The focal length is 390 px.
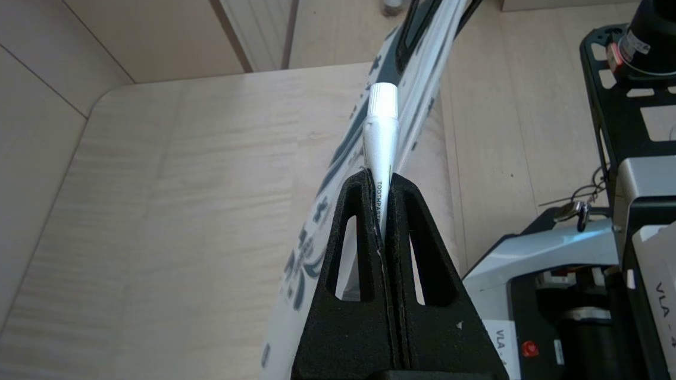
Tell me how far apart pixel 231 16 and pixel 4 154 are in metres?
0.223

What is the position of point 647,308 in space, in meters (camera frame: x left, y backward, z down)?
(-0.326, -0.397, 0.126)

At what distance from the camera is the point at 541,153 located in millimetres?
1146

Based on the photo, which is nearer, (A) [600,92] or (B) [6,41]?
(B) [6,41]

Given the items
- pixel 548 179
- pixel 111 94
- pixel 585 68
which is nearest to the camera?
pixel 111 94

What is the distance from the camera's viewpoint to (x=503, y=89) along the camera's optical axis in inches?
49.91

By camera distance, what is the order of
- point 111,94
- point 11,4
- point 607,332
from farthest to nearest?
1. point 607,332
2. point 111,94
3. point 11,4

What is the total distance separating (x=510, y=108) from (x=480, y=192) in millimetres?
327

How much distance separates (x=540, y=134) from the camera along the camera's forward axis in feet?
3.860

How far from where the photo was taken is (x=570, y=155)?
1134mm

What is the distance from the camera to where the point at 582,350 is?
717 mm

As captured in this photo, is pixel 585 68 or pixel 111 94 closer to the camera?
pixel 111 94

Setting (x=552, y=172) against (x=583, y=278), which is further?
(x=552, y=172)

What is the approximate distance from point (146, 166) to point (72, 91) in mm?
111

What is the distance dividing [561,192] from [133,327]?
1122mm

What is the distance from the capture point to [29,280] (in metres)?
0.323

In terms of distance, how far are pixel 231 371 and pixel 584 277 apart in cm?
80.6

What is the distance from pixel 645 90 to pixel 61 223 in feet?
2.241

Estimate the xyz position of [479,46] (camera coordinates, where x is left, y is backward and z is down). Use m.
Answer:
(-0.501, -1.364, -0.509)

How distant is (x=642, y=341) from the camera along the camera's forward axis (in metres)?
0.409

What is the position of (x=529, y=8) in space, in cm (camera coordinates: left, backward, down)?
(-69.9, -140.2, -66.4)

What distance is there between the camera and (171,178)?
0.350 metres

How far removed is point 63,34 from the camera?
1.149ft
